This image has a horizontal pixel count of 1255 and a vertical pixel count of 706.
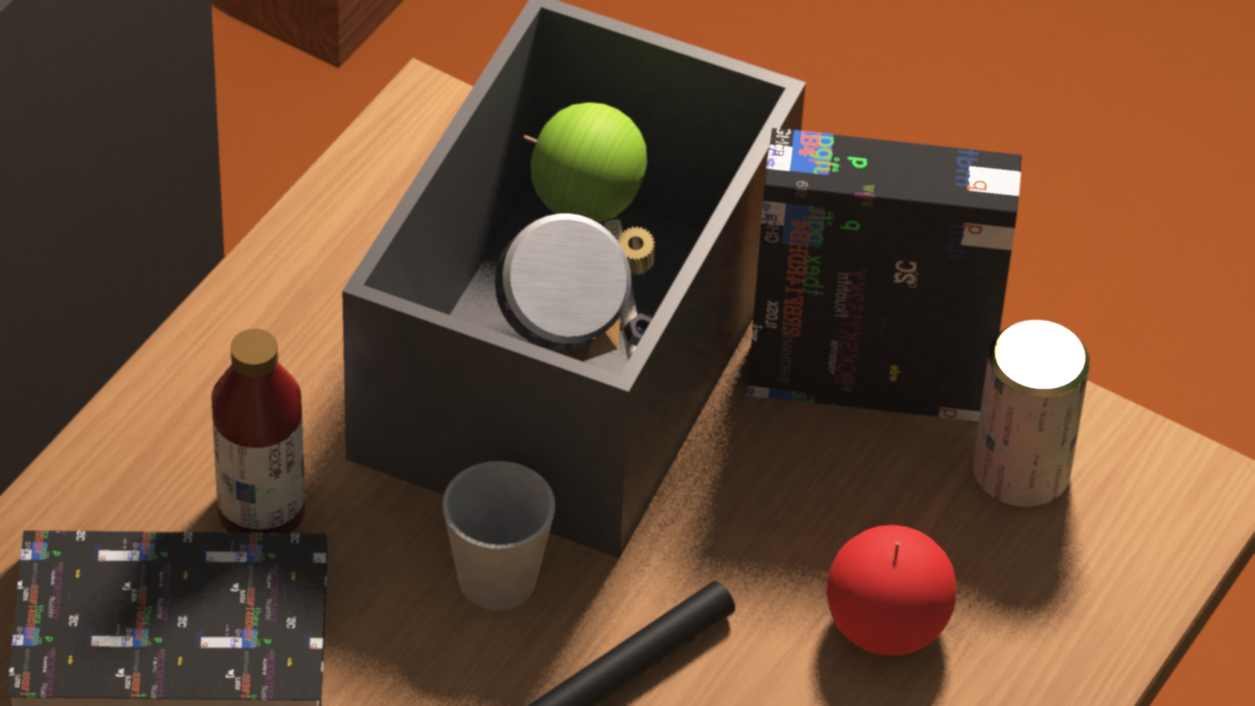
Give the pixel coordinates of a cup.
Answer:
(498, 531)

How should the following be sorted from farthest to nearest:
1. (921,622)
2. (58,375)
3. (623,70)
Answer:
(58,375), (623,70), (921,622)

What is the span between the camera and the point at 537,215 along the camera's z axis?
10.302 feet

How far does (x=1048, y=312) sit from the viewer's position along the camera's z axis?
4.271m

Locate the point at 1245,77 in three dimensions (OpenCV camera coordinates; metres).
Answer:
(0.620, -0.276, 4.487)

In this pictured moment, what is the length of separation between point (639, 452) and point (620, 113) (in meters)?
0.239

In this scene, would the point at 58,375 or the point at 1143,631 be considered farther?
the point at 58,375

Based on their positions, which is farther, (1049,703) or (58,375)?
(58,375)

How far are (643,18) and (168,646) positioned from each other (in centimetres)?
176.7

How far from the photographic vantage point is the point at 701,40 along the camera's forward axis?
14.746 feet

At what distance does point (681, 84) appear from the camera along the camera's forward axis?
9.963ft

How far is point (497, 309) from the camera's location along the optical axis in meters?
3.081

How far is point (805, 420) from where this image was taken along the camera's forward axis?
9.938ft

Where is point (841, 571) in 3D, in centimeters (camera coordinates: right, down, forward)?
(13.7, 14.0, 286.6)

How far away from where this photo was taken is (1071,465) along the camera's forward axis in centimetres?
297.9

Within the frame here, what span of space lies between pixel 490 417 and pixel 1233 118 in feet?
5.649

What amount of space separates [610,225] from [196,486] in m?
0.327

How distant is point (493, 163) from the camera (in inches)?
120.27

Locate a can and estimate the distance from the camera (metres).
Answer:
(562, 281), 2.889 metres
